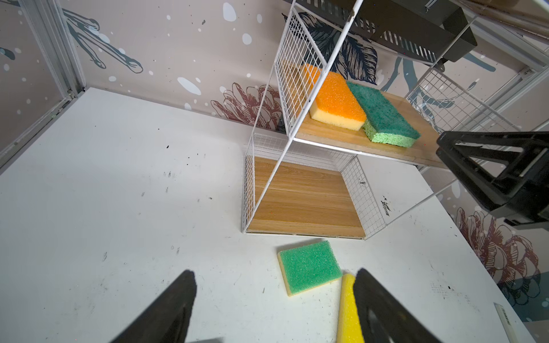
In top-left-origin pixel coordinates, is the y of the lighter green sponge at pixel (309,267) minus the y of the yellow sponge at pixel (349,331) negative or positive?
Negative.
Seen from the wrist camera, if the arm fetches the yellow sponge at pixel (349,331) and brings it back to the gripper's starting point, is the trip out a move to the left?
No.
